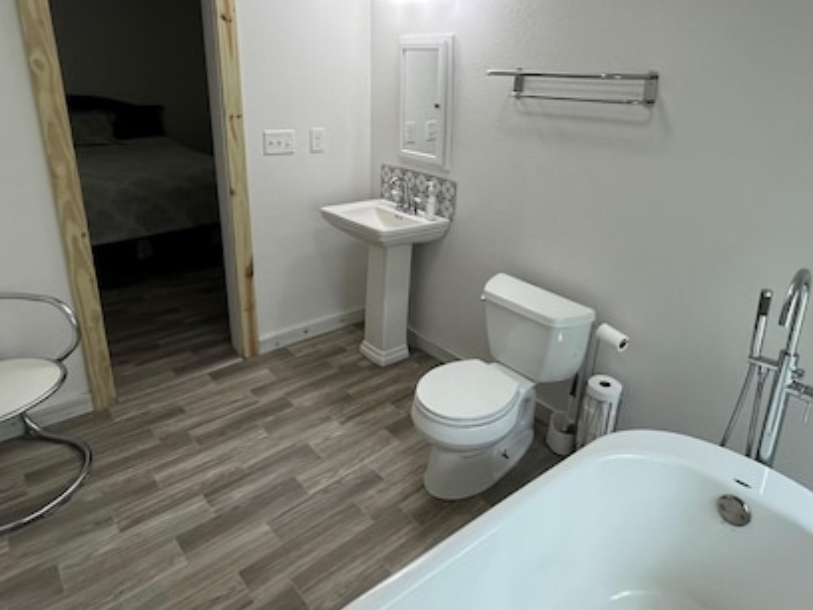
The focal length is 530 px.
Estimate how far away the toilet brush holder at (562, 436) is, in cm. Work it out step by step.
Edges: (561, 410), (559, 456)
Real size ~ 19.3 cm
Size in the image = sqrt((561 - 559)**2 + (456 - 410)**2) = 46 px
Depth = focal length * real size / size in the image = 530 * 19.3 / 46 = 222.4 cm
